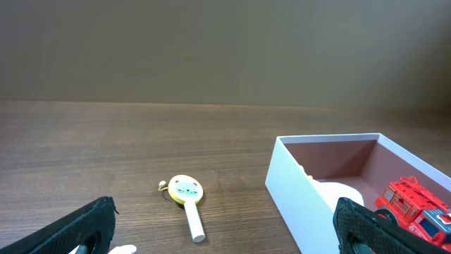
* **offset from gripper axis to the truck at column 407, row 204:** Right: 23 cm; down: 14 cm.
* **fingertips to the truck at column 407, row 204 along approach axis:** 14 cm.
